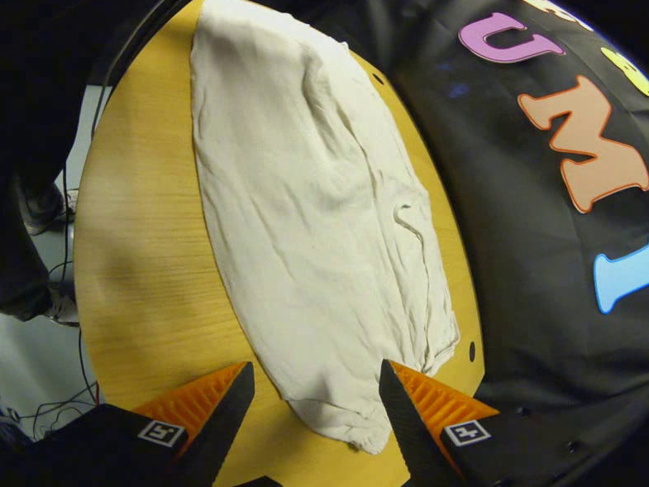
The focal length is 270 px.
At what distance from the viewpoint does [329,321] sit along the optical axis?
20.2 centimetres

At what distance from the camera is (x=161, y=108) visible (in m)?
0.151

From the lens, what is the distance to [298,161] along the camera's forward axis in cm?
22.9

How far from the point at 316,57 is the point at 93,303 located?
445 mm

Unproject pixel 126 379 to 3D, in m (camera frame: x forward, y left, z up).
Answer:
(0.092, 0.103, -0.079)

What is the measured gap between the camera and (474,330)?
543 mm

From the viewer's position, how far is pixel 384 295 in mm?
258

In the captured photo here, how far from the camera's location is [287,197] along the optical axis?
8.18 inches

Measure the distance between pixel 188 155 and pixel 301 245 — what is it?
11.5 centimetres

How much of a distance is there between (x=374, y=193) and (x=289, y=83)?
0.188 m

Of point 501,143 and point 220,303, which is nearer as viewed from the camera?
point 220,303

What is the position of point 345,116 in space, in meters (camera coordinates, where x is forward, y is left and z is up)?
(0.314, -0.028, 0.190)

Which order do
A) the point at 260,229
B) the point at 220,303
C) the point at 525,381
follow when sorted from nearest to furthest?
the point at 220,303 → the point at 260,229 → the point at 525,381

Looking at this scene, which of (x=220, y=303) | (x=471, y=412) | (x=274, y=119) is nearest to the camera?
(x=471, y=412)

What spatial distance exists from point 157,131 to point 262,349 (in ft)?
0.618

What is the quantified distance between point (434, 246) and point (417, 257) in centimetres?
8.7

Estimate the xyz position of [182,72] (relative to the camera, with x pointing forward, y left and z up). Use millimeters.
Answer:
(169, 129, 182)

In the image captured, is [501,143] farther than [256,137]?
Yes

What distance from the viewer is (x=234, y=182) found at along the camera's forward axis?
179mm

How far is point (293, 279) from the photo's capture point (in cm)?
19.1

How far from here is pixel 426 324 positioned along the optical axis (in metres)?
0.316

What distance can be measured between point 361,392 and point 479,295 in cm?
57.5
